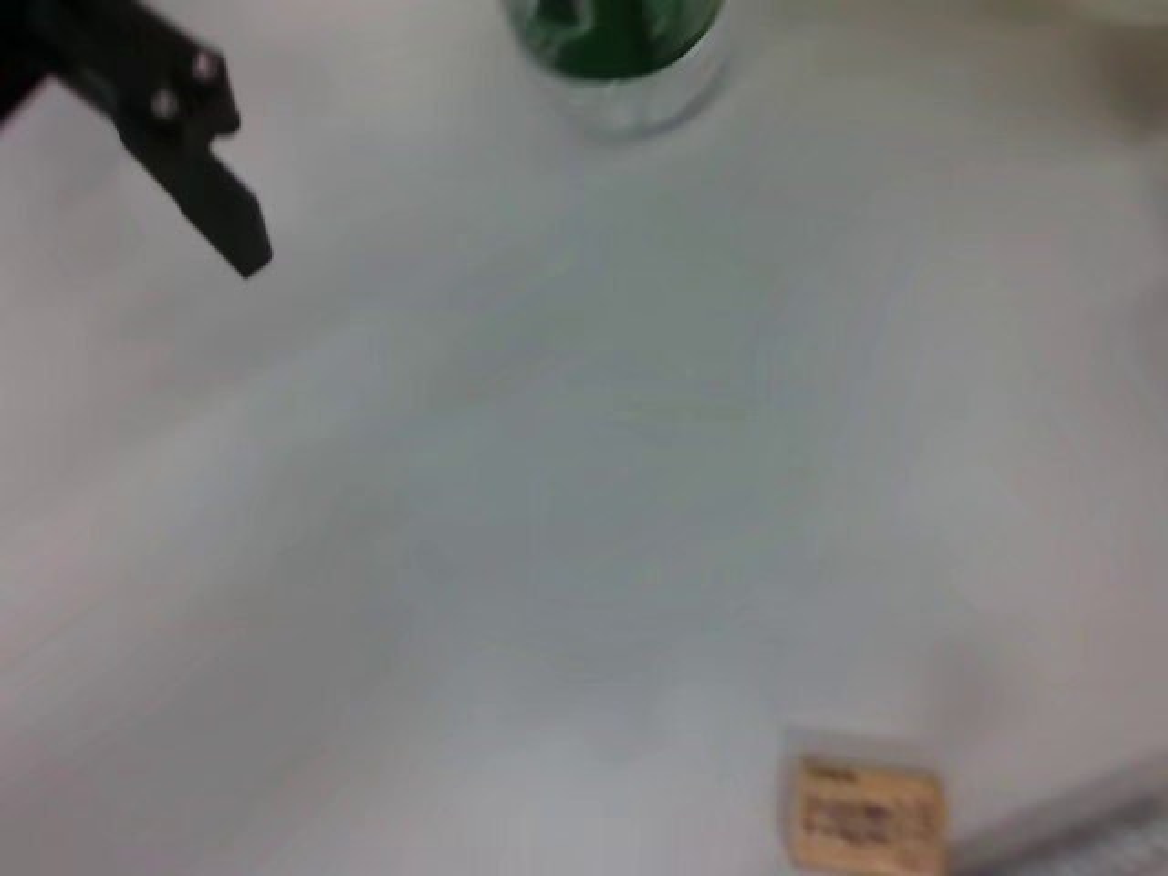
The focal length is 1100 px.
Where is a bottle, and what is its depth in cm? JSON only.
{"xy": [630, 64], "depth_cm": 26.8}
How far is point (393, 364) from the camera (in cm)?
29.5
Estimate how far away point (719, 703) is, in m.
0.256
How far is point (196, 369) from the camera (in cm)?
30.4
